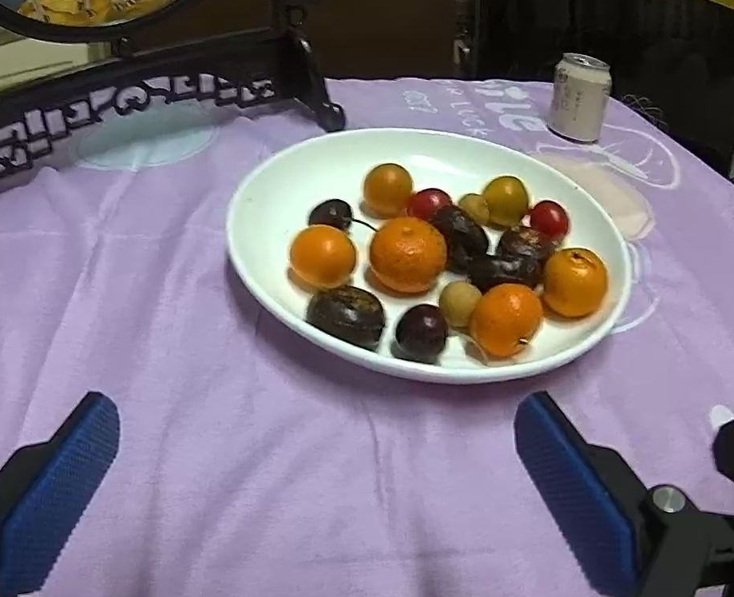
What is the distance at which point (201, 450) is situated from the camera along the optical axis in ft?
0.678

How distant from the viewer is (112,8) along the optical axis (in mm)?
327

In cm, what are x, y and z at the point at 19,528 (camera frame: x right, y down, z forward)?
(-5.6, 4.0, 6.0)

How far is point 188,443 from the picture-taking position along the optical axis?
0.209 metres

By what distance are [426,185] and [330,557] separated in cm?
28.5

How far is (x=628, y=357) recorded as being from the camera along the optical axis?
265mm

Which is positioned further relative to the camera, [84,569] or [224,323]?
[224,323]

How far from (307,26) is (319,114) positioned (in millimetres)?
697

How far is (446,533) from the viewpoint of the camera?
0.187 meters

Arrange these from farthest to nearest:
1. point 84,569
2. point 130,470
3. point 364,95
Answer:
1. point 364,95
2. point 130,470
3. point 84,569

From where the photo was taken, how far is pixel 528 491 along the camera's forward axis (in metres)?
0.203

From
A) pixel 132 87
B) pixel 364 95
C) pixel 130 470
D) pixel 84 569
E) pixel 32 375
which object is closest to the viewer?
pixel 84 569

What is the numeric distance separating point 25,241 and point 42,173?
112 millimetres

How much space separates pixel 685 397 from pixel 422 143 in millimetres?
280

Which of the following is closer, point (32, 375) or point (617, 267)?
point (32, 375)

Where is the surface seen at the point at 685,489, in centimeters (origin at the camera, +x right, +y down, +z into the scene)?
(16.5, 10.0, 19.9)

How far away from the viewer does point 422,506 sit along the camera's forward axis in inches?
7.73

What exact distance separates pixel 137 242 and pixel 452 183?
24.4cm

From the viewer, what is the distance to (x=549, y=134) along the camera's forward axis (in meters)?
0.508

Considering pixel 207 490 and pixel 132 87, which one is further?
pixel 132 87

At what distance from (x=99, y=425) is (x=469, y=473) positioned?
0.162 metres

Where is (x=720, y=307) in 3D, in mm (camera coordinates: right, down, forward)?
(266, 13, 298)

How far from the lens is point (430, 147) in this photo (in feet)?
1.289
